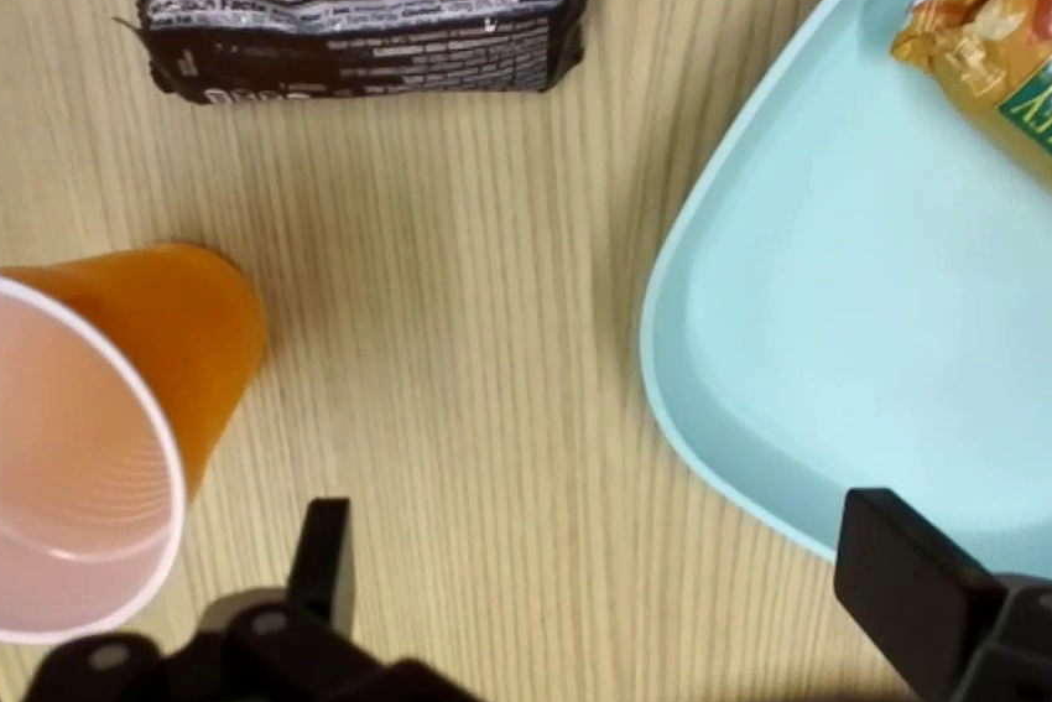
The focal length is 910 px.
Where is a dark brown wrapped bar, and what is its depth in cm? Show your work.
Pixel: (368, 47)
Edge pixels: (145, 47), (582, 47)
Span in the image = 582 − 145 = 437 px
Actual span ≈ 12.0 cm
Distance = focal length × actual span ÷ span in the image = 910 × 12.0 ÷ 437 = 25.0 cm
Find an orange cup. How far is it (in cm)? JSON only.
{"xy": [201, 337], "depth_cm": 24.2}
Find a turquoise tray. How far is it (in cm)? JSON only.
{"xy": [865, 337], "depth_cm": 28.0}
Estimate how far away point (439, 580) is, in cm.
33.3
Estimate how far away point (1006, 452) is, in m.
0.287
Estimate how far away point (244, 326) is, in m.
0.282
